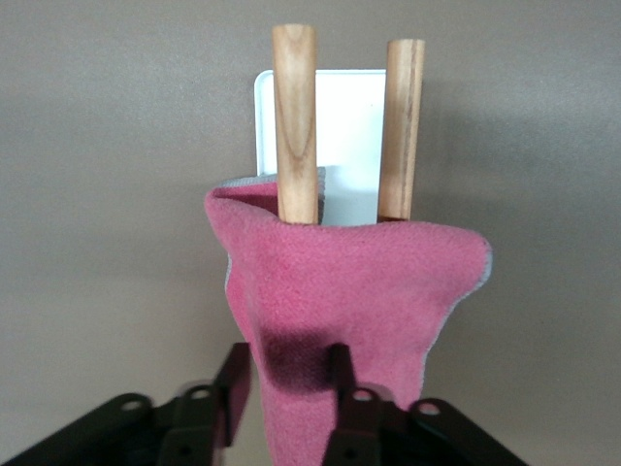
[request] how far is it the cloth seen at (359, 291) to the point at (39, 243)
(Unit: metres) Reply in plain English.
[reply] About 0.267 meters, straight-line.
[request] How far into the scene is the cloth seen at (359, 291), counting from the camera? (Unit: metres) Reply in plain English.
[reply] Its depth is about 0.148 meters.
[request] Could you estimate how far the point at (319, 259) is from the camera? (Unit: metres) Reply in plain English.
[reply] That's 0.136 meters.
[request] How far does the point at (446, 377) sit from the point at (588, 404)? (Unit: metres) Reply in plain English.
[reply] Looks like 0.123 meters.
[request] How far does the camera sit from the point at (588, 404)? (Unit: metres) Reply in plain English.
[reply] 0.314 meters, roughly.
[request] Depth to the point at (379, 65), please. (Unit: metres) Reply in plain English.
[reply] Maybe 0.242 meters.
